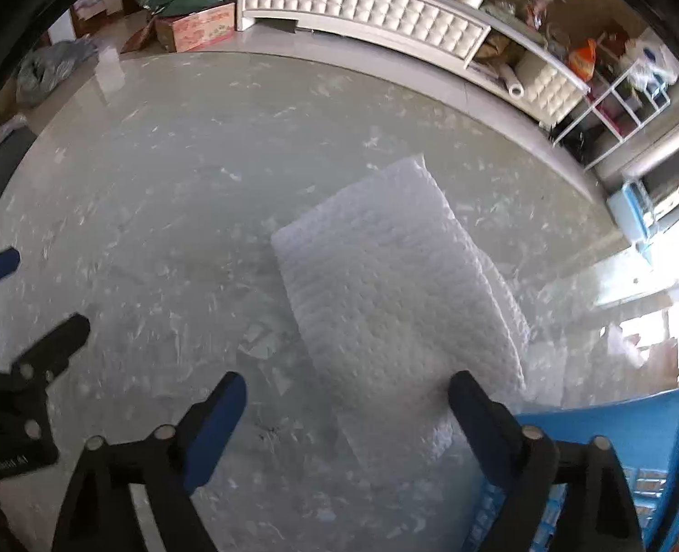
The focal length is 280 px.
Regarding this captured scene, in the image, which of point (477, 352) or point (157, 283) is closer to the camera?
point (477, 352)

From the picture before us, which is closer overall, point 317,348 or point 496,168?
point 317,348

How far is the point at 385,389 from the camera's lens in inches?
3.79

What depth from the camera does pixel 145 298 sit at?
119 mm

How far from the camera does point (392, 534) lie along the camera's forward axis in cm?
9.7

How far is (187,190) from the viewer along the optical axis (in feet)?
0.467

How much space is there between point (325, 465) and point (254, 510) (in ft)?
0.146

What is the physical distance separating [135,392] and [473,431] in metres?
0.151

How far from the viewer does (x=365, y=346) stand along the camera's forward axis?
0.100 meters

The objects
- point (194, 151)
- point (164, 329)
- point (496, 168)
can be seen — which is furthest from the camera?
point (496, 168)

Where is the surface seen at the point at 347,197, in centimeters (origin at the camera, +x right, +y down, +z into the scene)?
(0.3, -3.2, 11.1)

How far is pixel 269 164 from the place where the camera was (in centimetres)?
15.6

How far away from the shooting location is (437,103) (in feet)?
0.693

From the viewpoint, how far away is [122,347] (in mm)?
108

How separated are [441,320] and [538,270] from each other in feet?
0.439

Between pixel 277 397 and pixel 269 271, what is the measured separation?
0.060 metres

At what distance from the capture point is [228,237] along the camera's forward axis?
13.7 cm

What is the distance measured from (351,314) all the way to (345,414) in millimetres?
40

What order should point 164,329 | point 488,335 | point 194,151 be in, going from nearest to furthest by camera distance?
point 488,335
point 164,329
point 194,151

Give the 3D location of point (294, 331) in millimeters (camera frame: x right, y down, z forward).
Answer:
(-21, 26, 127)

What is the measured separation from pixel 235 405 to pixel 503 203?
0.707ft

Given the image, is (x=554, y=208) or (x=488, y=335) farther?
(x=554, y=208)

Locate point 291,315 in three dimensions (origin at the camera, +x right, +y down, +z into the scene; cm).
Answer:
(-2.3, 1.9, 12.9)
